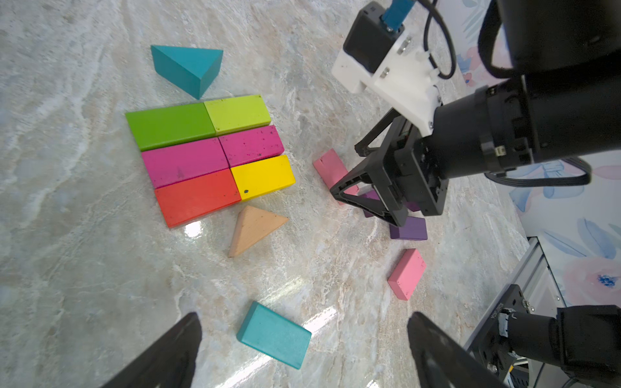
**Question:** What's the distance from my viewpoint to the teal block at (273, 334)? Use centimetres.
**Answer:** Close to 18.6 centimetres.

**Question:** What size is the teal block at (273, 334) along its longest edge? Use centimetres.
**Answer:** It comes to about 6.3 centimetres.

